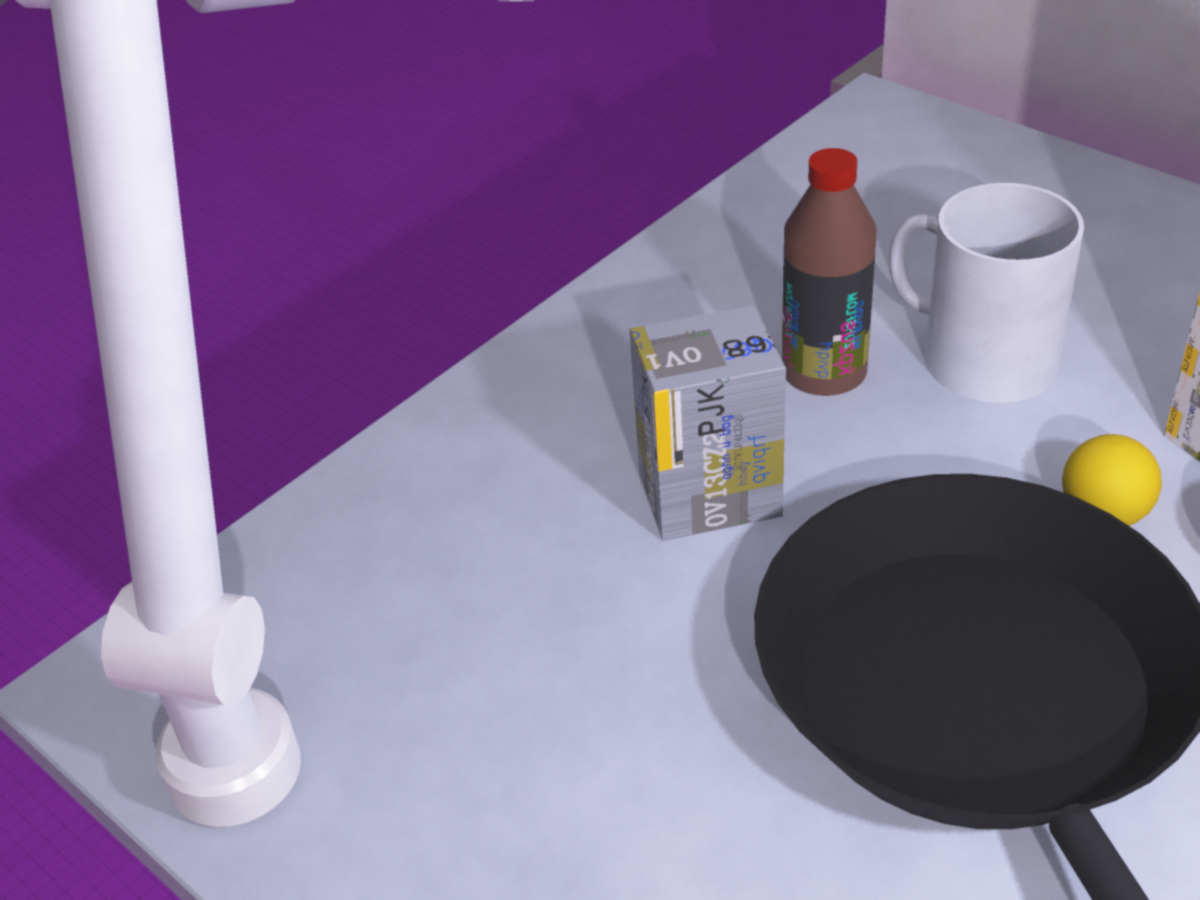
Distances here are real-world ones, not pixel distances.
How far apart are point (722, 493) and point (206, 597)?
0.328 m

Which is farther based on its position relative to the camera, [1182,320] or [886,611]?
[1182,320]

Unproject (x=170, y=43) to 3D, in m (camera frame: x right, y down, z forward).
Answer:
(-0.944, -0.894, 3.310)

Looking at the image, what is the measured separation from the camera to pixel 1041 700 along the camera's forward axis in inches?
32.18

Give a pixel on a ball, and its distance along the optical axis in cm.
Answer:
[1114,476], 87.5 cm

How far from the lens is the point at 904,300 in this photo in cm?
104.4

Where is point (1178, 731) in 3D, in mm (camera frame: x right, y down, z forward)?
(293, 142, 761)

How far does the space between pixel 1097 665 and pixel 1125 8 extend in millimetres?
606

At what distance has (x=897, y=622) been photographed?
86.5cm

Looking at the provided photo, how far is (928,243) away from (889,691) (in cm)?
43.6

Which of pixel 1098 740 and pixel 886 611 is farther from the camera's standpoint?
pixel 886 611

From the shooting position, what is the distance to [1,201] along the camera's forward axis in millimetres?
2872

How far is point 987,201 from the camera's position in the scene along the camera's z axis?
0.998 m

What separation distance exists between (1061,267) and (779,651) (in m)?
0.314

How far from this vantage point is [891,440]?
984 mm

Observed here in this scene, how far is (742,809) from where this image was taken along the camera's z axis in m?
0.784

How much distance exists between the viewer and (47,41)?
3.359 m

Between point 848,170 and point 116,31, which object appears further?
point 848,170

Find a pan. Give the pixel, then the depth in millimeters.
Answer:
(986, 656), 842 millimeters
